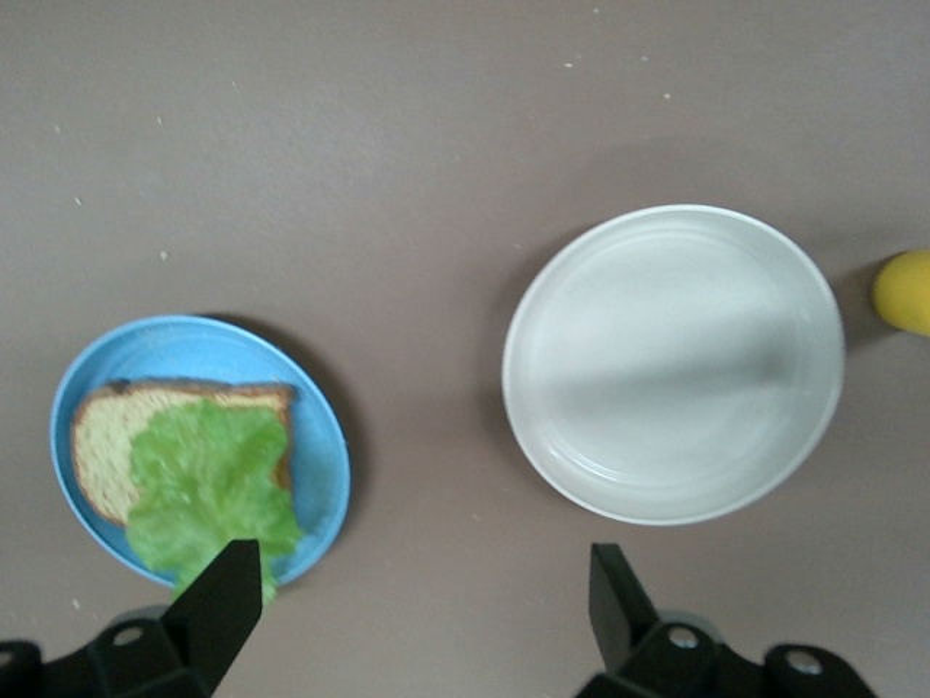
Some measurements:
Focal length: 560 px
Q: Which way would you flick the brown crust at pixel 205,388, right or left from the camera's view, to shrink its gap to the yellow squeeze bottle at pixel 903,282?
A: right
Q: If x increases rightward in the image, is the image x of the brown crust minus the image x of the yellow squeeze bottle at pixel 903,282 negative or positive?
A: negative
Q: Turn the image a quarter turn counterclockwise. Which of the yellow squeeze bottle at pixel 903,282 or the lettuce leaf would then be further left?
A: the yellow squeeze bottle
